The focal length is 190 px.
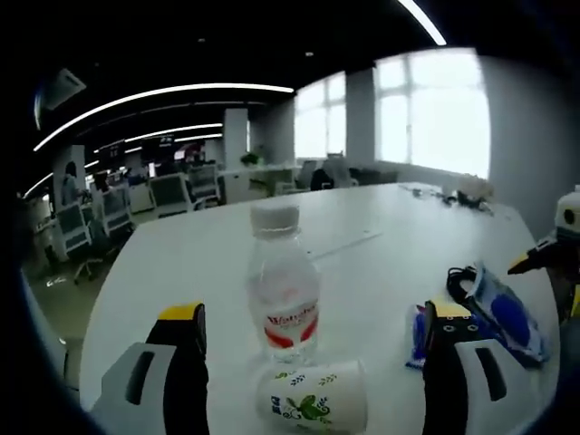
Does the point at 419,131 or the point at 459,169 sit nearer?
the point at 459,169

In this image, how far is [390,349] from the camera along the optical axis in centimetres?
18.3

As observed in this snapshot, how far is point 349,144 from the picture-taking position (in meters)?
3.107

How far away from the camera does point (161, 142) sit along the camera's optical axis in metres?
2.117

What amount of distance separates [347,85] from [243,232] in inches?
136.31

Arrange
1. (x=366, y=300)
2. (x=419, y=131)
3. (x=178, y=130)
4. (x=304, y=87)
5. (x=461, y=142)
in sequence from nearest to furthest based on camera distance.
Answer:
(x=366, y=300) → (x=461, y=142) → (x=419, y=131) → (x=304, y=87) → (x=178, y=130)

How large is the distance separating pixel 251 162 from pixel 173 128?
3528 mm

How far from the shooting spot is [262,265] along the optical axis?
0.118 meters

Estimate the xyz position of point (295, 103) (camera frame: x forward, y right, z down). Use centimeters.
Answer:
(405.1, -35.7, -294.2)

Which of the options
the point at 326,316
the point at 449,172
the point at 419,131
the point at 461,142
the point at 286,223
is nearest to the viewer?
the point at 286,223

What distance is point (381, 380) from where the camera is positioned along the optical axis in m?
0.144

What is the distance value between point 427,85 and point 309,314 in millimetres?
2913

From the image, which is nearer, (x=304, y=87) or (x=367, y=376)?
(x=367, y=376)

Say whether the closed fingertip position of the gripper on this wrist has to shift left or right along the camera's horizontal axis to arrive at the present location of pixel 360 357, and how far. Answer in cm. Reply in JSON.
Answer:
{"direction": "right", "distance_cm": 6.0}

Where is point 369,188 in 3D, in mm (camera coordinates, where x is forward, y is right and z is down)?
(1238, 396, -240)

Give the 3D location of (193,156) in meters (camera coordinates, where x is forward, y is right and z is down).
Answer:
(4.849, -3.591, -2.071)

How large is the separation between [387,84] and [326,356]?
3.241m

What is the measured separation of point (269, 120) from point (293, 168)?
306.4cm

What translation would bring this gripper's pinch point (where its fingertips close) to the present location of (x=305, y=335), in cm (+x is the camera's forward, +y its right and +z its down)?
(1.5, -0.1, 4.1)

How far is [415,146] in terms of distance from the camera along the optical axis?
7.174ft

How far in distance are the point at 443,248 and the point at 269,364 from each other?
0.475 m

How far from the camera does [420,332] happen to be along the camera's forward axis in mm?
173

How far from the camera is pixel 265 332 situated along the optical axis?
130mm

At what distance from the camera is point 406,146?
90.55 inches

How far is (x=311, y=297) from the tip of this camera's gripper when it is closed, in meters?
0.009

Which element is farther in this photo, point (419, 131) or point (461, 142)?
point (419, 131)

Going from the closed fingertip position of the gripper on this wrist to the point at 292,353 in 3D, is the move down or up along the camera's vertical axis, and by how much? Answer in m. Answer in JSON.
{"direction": "down", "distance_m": 0.063}
